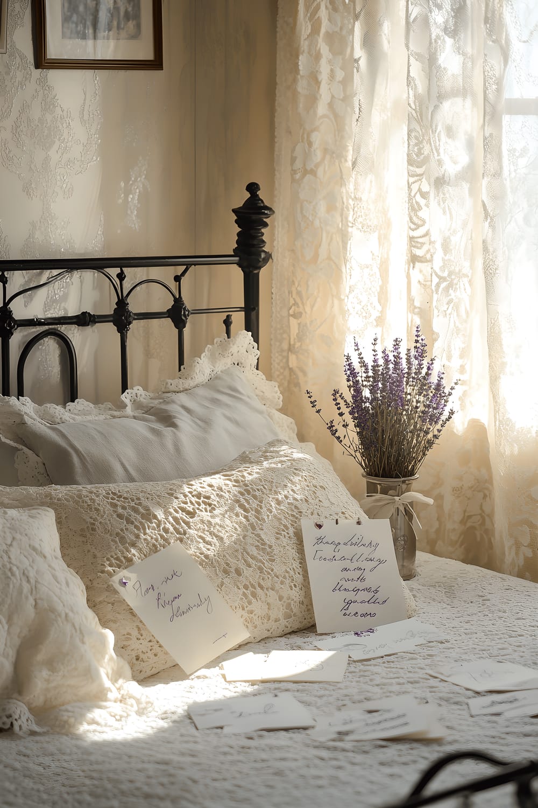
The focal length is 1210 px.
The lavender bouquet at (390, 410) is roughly 0.25 metres across.
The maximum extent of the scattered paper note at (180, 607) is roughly 0.17 metres.
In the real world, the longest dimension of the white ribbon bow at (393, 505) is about 0.12 metres.
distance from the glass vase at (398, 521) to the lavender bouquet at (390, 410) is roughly 0.19 metres
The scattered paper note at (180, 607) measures 0.11 metres across.
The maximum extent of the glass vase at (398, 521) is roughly 0.17 metres.
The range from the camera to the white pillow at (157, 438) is 1.96 metres.
